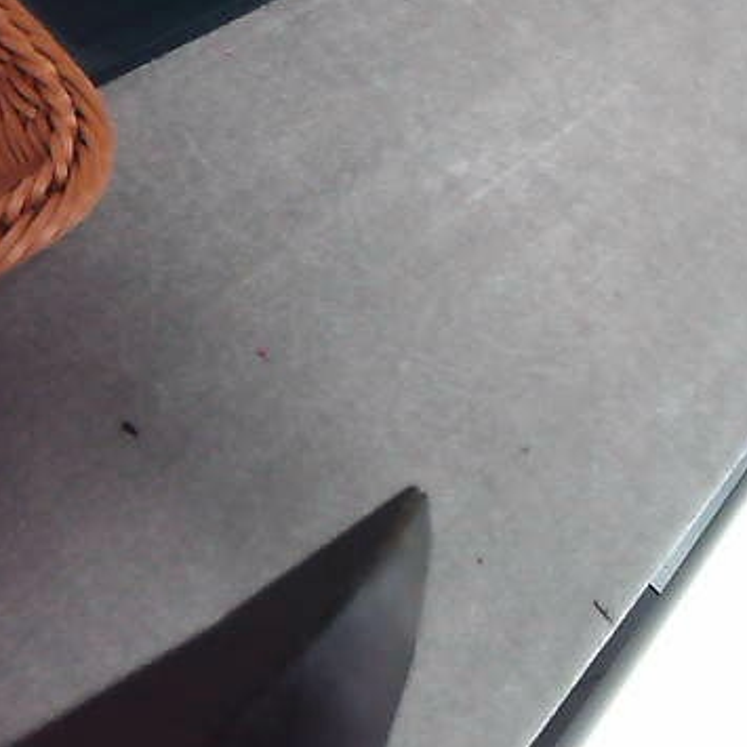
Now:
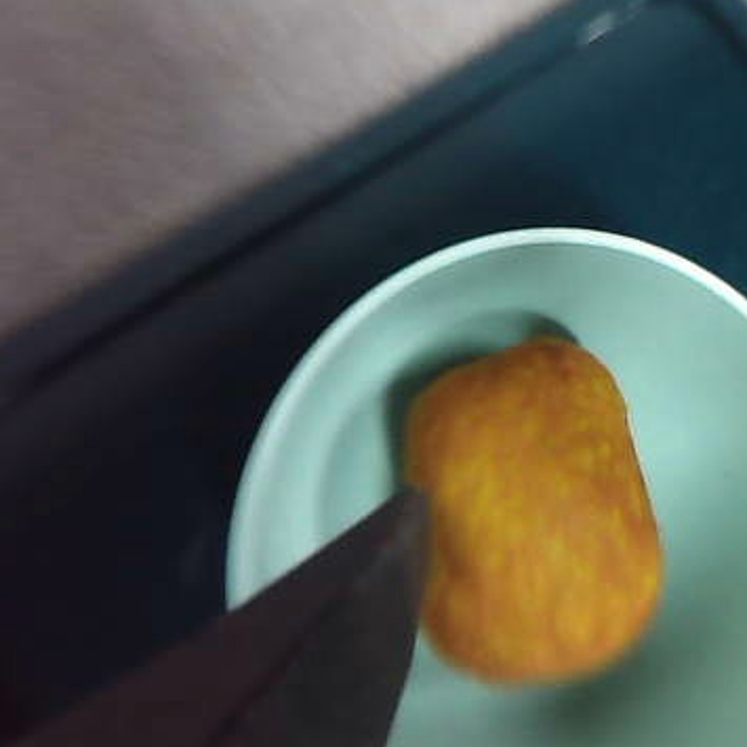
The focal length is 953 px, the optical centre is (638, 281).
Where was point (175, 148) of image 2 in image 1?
out of view
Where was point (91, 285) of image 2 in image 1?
out of view
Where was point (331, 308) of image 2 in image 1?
out of view
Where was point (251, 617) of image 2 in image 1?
on the gripper
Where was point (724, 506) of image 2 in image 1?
out of view
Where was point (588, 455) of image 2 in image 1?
out of view
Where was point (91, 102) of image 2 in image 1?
out of view
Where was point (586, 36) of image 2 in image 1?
out of view
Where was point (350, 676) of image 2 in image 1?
on the gripper
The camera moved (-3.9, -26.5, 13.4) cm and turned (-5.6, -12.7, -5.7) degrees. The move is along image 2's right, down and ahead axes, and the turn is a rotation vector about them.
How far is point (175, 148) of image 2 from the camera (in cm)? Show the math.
Same point in image 1: out of view, so can't triangulate
Depth: about 24.0 cm
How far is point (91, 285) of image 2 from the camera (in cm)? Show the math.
Same point in image 1: out of view, so can't triangulate
Depth: about 22.5 cm
